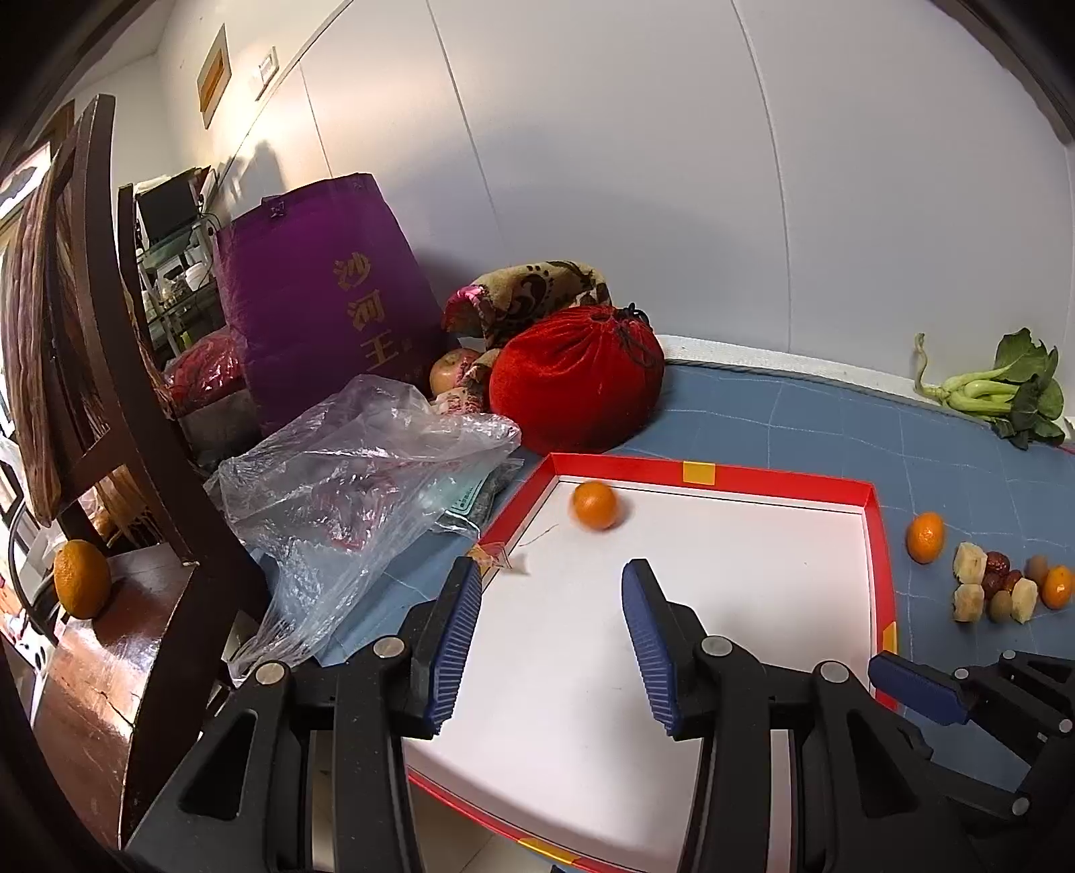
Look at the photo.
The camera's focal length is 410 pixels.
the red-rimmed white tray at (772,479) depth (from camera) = 26.6 centimeters
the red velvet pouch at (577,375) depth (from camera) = 35.0 centimeters
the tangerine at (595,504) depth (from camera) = 28.4 centimeters
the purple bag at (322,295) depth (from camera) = 36.1 centimeters
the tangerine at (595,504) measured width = 3.7 centimeters
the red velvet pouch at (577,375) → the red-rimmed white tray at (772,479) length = 18.2 centimeters
